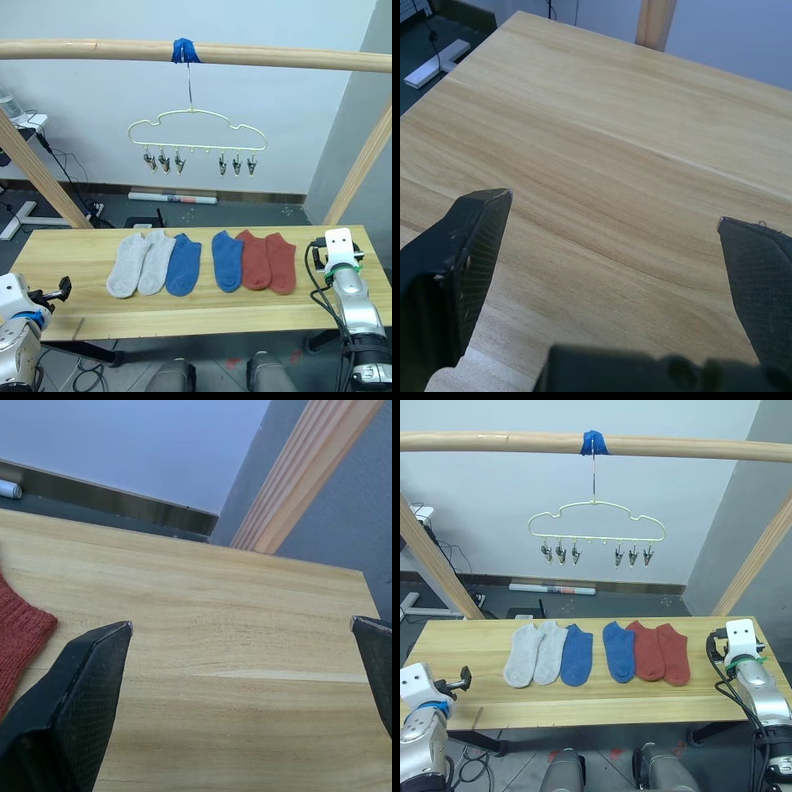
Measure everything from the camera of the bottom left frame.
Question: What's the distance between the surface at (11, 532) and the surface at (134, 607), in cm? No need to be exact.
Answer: 8 centimetres

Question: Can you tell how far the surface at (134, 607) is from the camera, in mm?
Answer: 179 millimetres

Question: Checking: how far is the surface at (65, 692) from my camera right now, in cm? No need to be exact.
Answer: 6 centimetres

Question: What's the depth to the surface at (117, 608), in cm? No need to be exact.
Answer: 18 centimetres

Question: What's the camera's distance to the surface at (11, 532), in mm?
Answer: 185 millimetres

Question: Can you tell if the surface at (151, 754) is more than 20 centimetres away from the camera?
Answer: no

